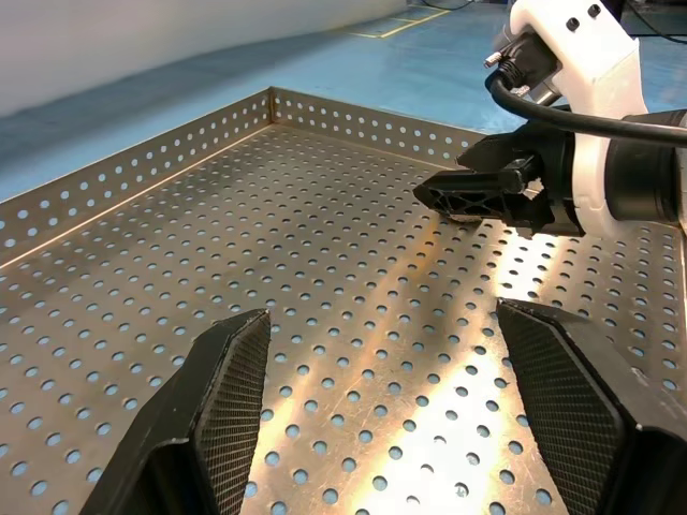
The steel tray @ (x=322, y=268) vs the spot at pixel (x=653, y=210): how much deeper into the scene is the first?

102 mm.

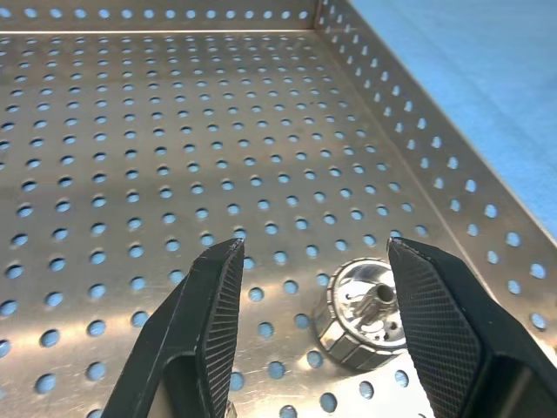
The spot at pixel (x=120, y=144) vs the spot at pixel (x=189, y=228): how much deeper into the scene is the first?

30 mm.

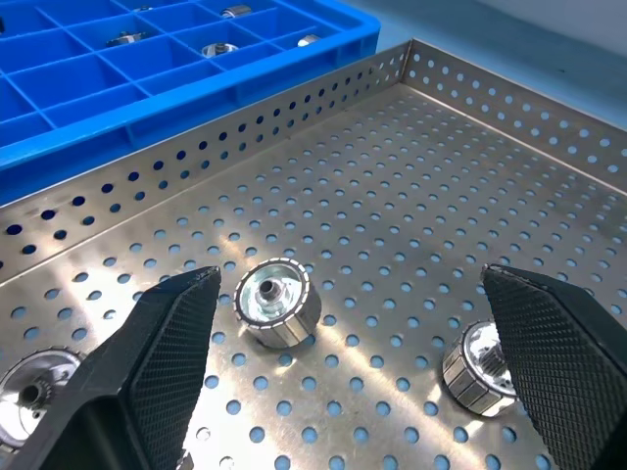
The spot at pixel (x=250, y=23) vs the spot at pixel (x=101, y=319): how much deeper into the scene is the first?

202 mm.

